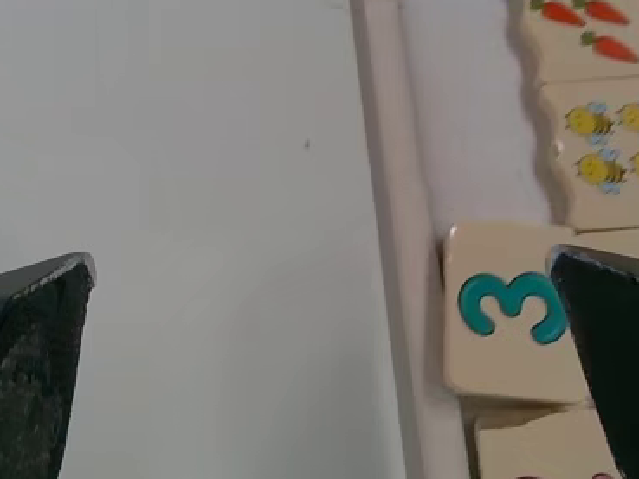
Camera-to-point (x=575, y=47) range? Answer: approximately 163 mm
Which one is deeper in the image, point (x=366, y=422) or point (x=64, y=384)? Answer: point (x=366, y=422)
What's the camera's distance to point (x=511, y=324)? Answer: approximately 141 mm
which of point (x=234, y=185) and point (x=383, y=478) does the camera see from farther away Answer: point (x=234, y=185)
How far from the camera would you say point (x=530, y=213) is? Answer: approximately 151 mm
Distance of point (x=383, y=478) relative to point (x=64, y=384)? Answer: approximately 73 mm
